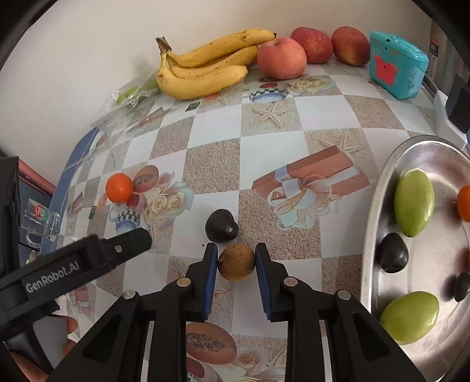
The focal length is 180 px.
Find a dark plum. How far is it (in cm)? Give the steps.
Location: (220, 225)
Endpoints: (206, 234), (234, 220)
Span in the image = sqrt((234 - 206)**2 + (234 - 220)**2) = 31 px
Real span ~ 2.5 cm
Distance from the camera = focal length * real span / span in the image = 180 * 2.5 / 31 = 14.5 cm
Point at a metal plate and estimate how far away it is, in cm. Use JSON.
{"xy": [370, 235], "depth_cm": 8.2}
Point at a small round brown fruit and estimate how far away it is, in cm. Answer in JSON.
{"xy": [236, 263], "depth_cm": 11.0}
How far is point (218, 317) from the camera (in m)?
0.120
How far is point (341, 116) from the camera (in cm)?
15.3
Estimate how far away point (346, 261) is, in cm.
10.7
